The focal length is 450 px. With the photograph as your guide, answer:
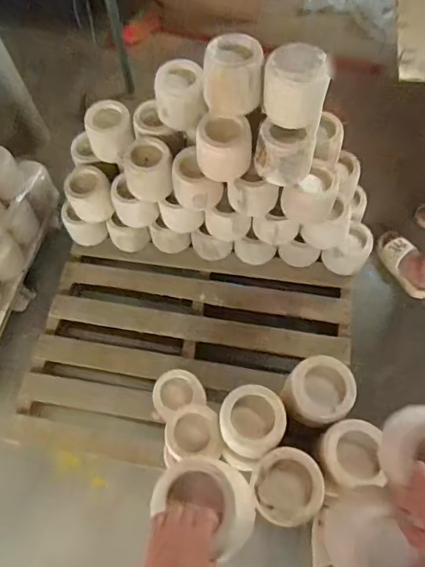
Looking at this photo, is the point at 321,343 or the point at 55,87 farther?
the point at 55,87

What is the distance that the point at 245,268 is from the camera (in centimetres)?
141.4

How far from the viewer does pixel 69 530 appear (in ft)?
3.941

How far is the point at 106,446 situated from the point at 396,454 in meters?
0.846

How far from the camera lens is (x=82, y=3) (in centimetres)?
173.4

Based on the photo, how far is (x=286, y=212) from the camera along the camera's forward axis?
1200 millimetres

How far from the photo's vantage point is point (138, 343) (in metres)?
1.382

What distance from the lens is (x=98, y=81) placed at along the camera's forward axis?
1.872m

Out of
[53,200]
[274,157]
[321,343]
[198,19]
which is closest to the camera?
[274,157]

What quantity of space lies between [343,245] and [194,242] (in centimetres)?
43.2

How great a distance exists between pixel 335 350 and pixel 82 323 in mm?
769

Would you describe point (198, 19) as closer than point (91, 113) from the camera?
No

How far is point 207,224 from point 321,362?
57.4 cm

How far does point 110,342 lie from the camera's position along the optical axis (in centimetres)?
138.3

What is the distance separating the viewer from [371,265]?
1521 millimetres

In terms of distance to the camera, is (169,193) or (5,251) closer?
(169,193)

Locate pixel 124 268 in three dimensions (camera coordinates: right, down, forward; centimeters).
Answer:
(-29.1, -5.0, 148.3)

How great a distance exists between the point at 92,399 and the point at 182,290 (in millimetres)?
410

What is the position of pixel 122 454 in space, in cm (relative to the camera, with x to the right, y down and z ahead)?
(-24.2, 45.8, 121.2)

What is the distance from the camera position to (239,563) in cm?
104.3

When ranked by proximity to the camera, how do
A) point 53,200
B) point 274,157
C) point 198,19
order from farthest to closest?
point 198,19 → point 53,200 → point 274,157

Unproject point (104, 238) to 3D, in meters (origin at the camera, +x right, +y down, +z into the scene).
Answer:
(-0.341, -0.144, 1.417)

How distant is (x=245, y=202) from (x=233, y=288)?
295 mm
